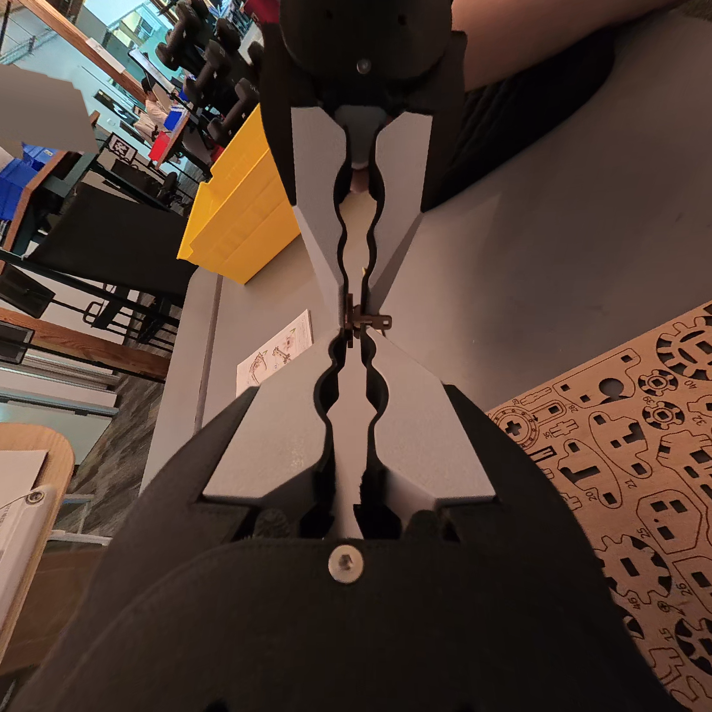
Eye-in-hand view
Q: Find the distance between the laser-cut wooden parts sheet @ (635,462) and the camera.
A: 13.2cm
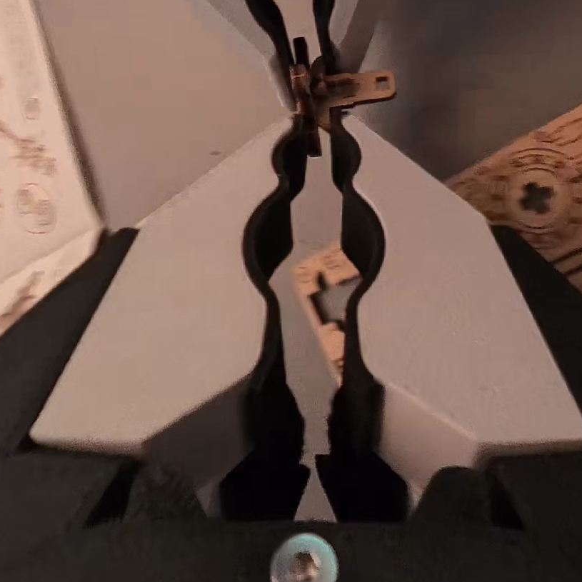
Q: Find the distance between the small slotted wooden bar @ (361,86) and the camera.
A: 12.9cm
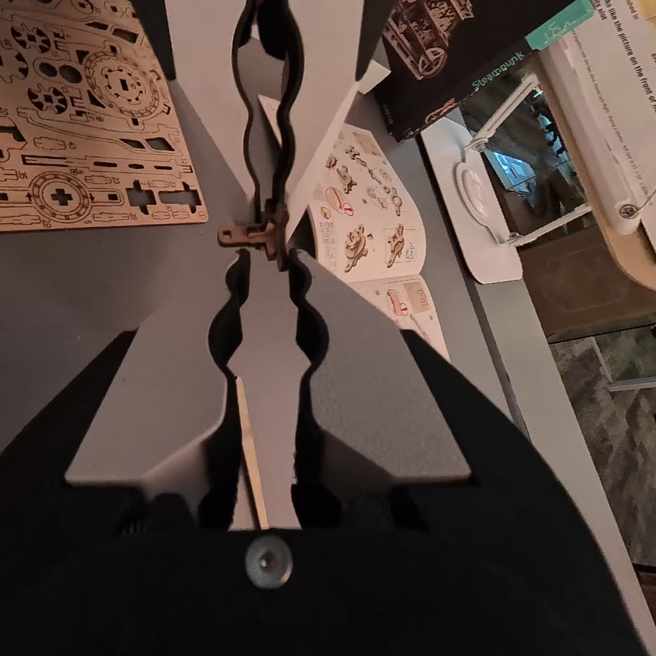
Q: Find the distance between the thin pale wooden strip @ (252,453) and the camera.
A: 19.9cm
